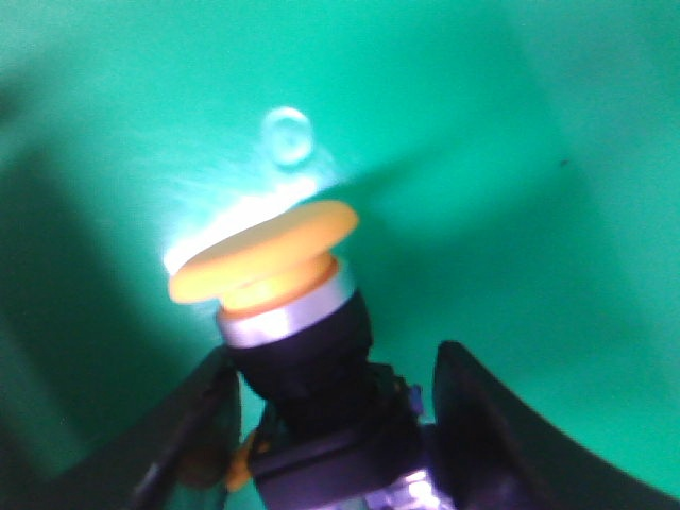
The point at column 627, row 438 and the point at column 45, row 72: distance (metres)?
Looks like 0.190 metres.
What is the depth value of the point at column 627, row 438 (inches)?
It's roughly 6.0 inches from the lens.
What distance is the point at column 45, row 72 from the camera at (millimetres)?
The depth is 140 millimetres.
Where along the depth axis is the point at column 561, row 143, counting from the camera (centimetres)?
14.0 centimetres from the camera.
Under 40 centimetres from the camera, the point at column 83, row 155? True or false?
True.
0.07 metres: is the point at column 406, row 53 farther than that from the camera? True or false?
True.
